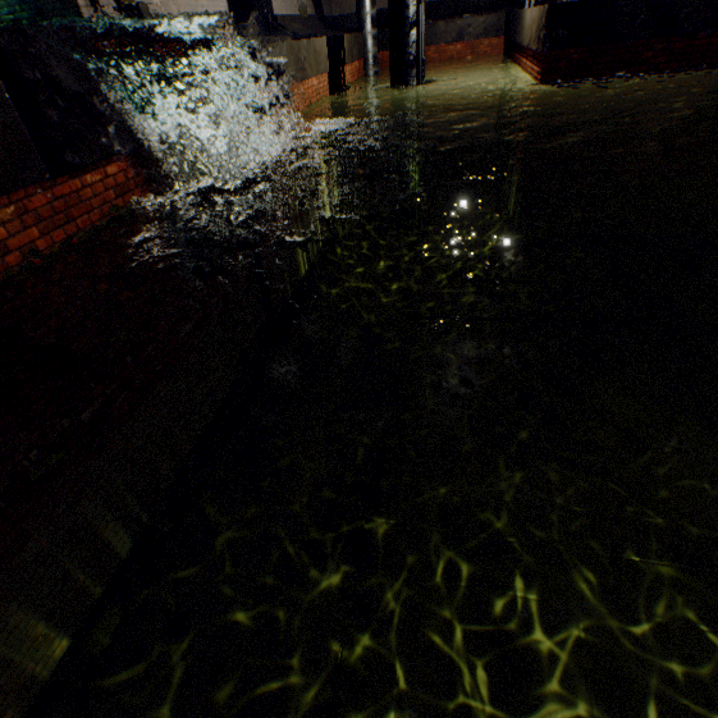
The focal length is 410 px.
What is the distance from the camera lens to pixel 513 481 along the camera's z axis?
603 cm

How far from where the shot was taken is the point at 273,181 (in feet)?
25.0

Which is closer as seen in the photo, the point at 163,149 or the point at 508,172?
the point at 163,149

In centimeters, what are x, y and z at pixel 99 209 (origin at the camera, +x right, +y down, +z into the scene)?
(-250, -144, 384)

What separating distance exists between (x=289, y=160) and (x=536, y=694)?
9.10 metres

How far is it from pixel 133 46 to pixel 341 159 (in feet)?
21.1

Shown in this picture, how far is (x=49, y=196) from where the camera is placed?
3.34 meters

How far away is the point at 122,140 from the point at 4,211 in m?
1.46

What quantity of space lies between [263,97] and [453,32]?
1296 cm

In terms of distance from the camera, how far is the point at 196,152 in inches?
221

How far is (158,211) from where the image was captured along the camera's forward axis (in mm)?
4638

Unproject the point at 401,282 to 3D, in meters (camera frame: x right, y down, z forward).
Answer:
(1.06, -1.97, 10.55)

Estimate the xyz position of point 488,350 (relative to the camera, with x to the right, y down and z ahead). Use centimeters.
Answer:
(261, -19, 846)

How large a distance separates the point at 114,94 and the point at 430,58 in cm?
1642

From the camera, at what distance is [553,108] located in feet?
27.8

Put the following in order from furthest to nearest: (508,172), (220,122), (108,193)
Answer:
(508,172) > (220,122) > (108,193)

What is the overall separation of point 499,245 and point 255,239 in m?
6.29

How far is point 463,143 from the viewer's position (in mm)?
18014

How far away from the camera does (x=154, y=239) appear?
15.1ft

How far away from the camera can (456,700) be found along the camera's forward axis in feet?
13.5

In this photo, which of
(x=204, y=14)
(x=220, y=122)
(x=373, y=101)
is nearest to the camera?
(x=220, y=122)

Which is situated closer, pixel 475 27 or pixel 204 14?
pixel 204 14

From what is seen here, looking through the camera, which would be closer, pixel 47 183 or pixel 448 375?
pixel 47 183
